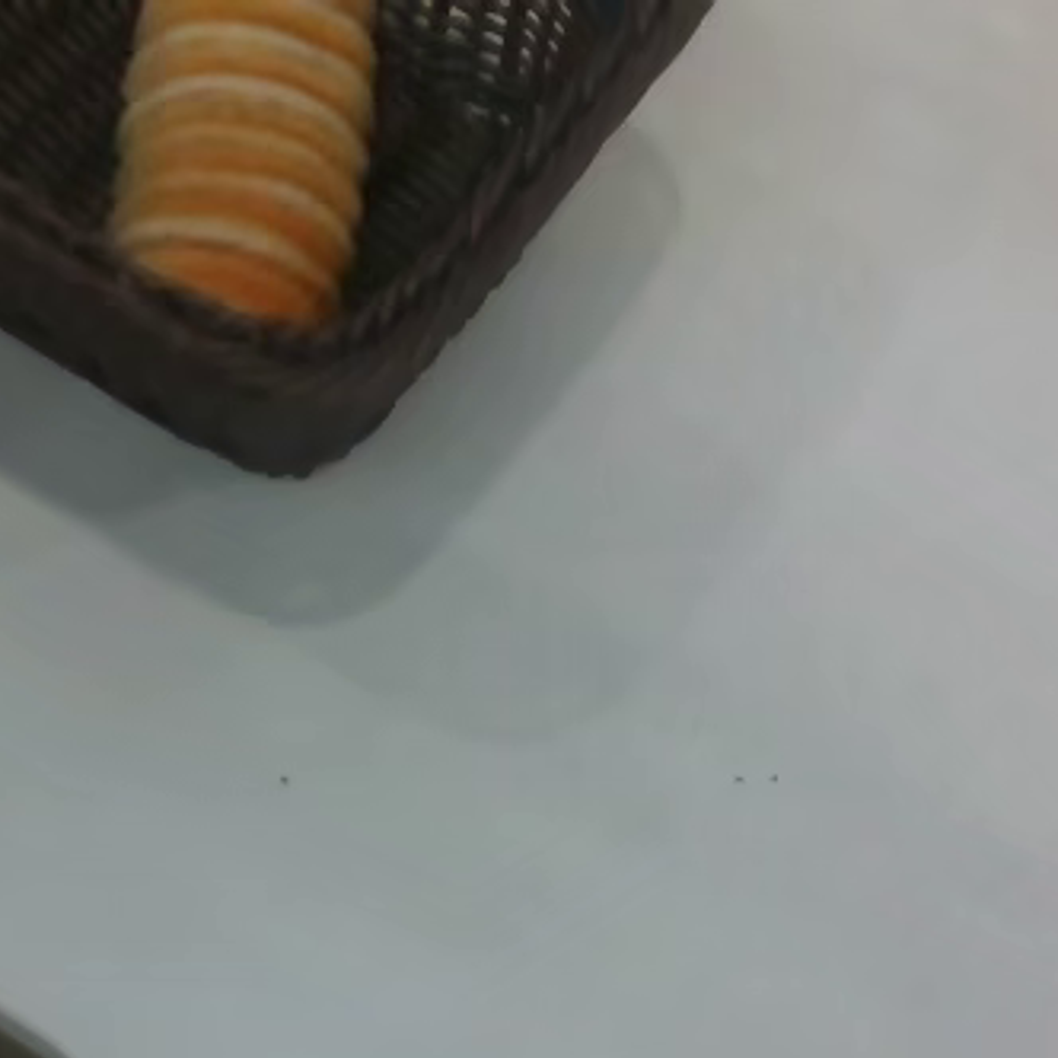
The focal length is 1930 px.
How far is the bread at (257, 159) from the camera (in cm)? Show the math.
Actual size ≈ 6.3 cm
Endpoints: (120, 146), (367, 170)
Size in pixels = √((367 − 120)² + (170 − 146)²) = 248 px
Distance = focal length × actual size / size in pixels = 1930 × 6.3 / 248 = 49.0 cm
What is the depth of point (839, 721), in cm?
47.3
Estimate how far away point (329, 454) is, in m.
0.482
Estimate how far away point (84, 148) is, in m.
0.539
